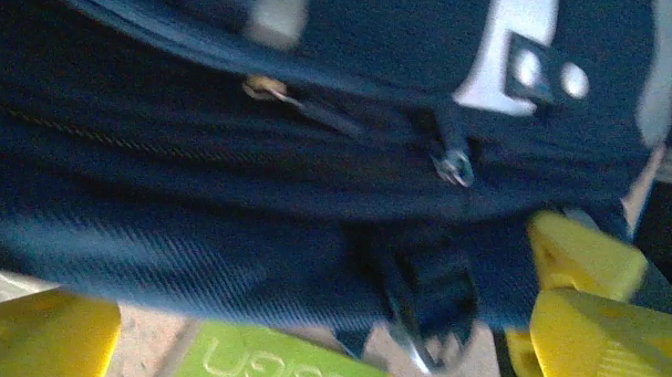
**Is it true that the part of the bag @ x=148, y=163 is anywhere but the right half of the image?**
yes

**Which half of the frame is the worse place to drop a tool that must not touch the part of the bag @ x=148, y=163, right or left?**
left

